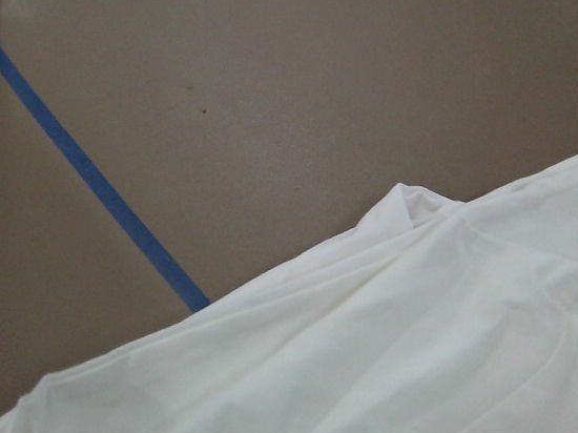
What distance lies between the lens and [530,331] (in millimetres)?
214

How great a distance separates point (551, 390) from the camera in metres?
0.205

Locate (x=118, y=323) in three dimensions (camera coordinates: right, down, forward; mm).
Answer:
(-85, 53, 243)

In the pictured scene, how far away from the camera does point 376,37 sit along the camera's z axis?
298 mm

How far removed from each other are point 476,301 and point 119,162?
8.08 inches

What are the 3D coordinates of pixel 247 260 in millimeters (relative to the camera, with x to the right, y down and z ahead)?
(-21, 22, 249)

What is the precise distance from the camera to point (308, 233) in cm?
25.2

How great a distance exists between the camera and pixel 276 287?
0.232 meters

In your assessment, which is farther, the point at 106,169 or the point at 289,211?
the point at 106,169

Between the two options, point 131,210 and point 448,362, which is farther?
point 131,210

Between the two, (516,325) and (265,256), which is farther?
(265,256)

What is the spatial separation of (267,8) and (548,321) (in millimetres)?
246

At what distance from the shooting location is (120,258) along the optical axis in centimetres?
25.7

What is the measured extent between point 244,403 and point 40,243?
0.470 feet

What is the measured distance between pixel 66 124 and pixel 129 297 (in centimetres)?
12.3

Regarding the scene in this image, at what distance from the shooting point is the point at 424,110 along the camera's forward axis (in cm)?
27.2

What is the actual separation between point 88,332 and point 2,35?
0.746 feet

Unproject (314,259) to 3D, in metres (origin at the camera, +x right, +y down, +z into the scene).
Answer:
(0.013, 0.021, 0.237)

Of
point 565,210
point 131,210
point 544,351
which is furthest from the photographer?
point 131,210

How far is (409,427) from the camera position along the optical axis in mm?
205

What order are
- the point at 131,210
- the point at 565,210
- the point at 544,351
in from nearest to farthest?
the point at 544,351 → the point at 565,210 → the point at 131,210

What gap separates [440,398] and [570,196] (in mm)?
117

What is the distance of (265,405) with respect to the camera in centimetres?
21.4
